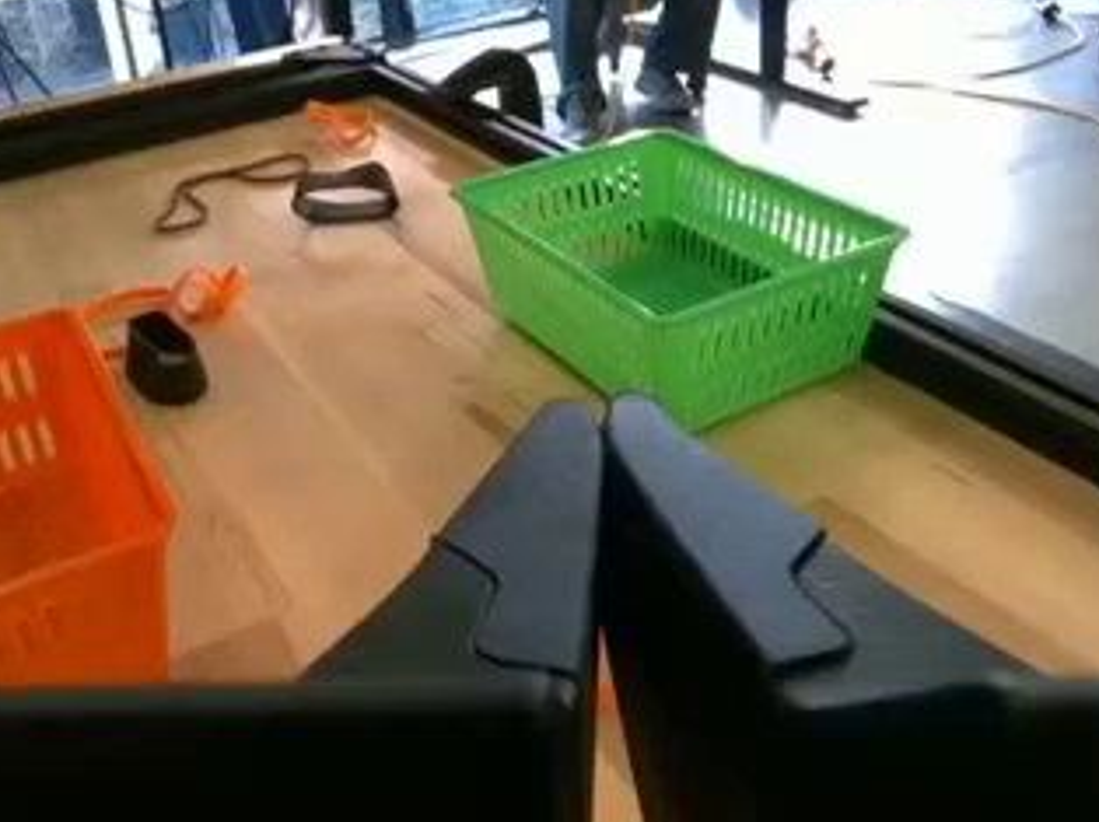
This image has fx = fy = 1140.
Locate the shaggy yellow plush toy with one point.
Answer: Shaggy yellow plush toy not found
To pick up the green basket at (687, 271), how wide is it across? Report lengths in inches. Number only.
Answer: 6.8
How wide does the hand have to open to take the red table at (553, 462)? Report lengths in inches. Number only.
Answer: Not in this picture
